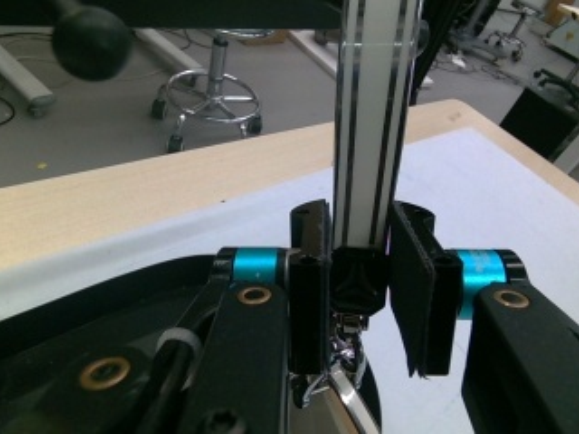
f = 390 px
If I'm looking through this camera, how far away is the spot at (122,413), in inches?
Approximately 1.9 inches.
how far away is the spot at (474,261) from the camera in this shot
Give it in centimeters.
Approximately 7.5 centimeters.
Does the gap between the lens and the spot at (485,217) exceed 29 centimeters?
Yes.
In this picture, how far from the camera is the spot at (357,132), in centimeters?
Approximately 8.4 centimeters.
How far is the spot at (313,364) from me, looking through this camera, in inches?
Approximately 3.1 inches.
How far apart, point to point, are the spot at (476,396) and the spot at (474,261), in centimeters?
Approximately 2.5 centimeters.
